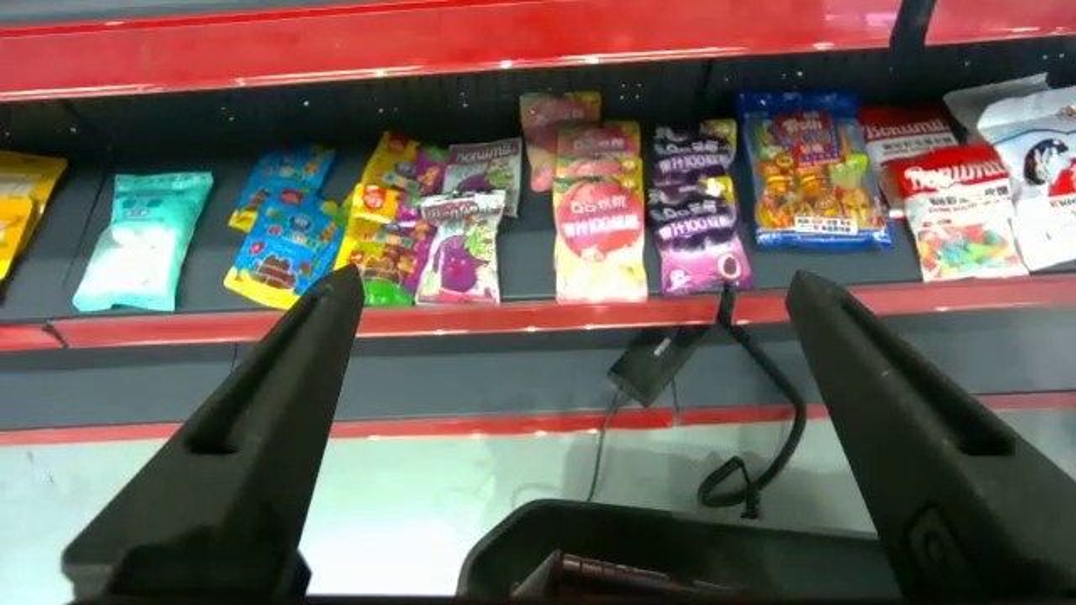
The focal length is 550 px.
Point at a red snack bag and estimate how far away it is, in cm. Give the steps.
Pixel: (954, 190)
Opposite edges: (943, 148), (967, 275)
Size in pixels = √((967 - 943)² + (275 - 148)²) = 129 px
True size ≈ 16.5 cm
Depth = focal length · true size / size in pixels = 550 · 16.5 / 129 = 70.3 cm
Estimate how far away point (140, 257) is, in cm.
70.7
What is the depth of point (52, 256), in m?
0.75
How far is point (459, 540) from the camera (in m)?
1.03
